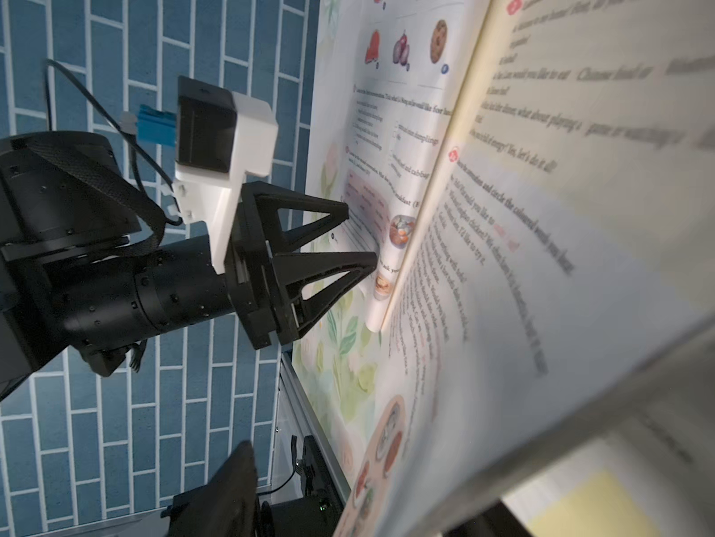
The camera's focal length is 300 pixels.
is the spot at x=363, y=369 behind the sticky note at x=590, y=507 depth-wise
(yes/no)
yes
